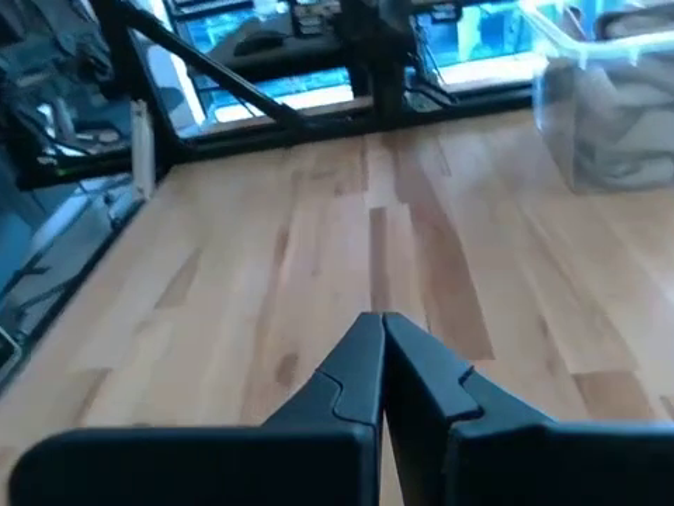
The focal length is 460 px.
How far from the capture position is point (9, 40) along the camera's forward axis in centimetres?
74.2

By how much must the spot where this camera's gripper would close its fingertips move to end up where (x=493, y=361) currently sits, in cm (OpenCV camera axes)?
(9.7, 5.7, 20.7)

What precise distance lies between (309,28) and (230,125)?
0.358 metres

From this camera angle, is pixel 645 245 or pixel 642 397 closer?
pixel 642 397

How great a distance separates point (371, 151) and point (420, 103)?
0.123 meters

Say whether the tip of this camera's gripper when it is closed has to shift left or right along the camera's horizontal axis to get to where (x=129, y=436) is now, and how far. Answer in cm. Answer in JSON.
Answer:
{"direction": "left", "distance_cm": 2.8}

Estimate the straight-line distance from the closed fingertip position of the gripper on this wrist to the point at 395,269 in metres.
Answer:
0.315

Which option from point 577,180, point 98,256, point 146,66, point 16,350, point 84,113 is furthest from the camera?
point 84,113

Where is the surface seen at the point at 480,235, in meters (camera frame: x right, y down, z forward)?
(0.139, -0.017, 0.438)

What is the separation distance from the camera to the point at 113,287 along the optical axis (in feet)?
1.587

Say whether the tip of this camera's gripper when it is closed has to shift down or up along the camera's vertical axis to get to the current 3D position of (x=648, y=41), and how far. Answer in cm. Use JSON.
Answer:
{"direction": "up", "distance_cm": 18.9}

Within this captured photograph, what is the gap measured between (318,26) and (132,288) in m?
0.346

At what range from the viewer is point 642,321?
0.319 metres

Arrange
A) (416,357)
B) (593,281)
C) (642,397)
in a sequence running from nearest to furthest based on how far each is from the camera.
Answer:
(416,357) < (642,397) < (593,281)

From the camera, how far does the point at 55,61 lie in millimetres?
790

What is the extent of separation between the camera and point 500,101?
2.193ft

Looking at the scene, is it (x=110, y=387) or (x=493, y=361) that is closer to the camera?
(x=493, y=361)

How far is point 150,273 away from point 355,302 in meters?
0.240

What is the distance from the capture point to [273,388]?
334 mm

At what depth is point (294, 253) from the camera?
18.54 inches

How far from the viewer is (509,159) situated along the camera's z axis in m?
0.552

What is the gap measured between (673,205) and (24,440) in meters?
0.583

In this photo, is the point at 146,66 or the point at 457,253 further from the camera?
the point at 146,66

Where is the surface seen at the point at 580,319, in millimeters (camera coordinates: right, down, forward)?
(180, 49, 331)

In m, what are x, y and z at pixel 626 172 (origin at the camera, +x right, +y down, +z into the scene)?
(0.286, -0.080, 0.441)

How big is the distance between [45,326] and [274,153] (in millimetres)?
393

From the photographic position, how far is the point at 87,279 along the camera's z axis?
1.674ft
